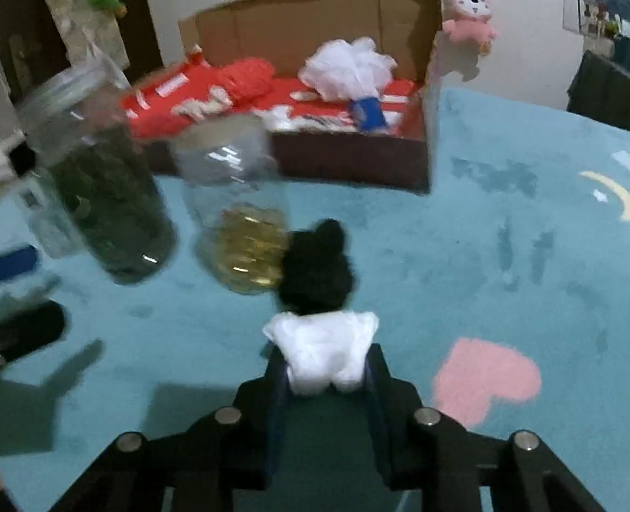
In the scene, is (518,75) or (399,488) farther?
(518,75)

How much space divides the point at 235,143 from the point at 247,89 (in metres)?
0.281

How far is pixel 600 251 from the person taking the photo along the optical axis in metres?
0.148

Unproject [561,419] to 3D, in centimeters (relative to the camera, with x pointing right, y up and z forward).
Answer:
(9.7, -6.4, 9.3)

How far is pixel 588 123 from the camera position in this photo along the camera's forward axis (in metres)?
0.286

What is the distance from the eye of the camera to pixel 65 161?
0.402 feet

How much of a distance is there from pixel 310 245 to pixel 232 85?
11.69 inches

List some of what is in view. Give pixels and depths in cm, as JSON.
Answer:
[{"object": "white soft toy", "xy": [322, 347], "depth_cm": 11.5}, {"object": "cardboard box", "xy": [352, 165], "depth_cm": 20.6}]

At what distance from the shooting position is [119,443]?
0.197ft

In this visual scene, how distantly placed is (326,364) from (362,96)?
0.270 metres

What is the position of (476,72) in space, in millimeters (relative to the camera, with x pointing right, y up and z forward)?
(562, 655, 945)

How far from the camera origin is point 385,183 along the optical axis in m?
0.210

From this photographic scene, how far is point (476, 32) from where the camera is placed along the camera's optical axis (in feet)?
2.579

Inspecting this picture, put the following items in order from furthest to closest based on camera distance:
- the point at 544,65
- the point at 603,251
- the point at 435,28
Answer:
the point at 544,65
the point at 435,28
the point at 603,251

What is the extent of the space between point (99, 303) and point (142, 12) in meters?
1.671

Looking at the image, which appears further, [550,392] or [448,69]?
[448,69]

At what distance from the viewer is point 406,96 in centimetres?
33.7

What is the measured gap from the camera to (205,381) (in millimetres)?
132
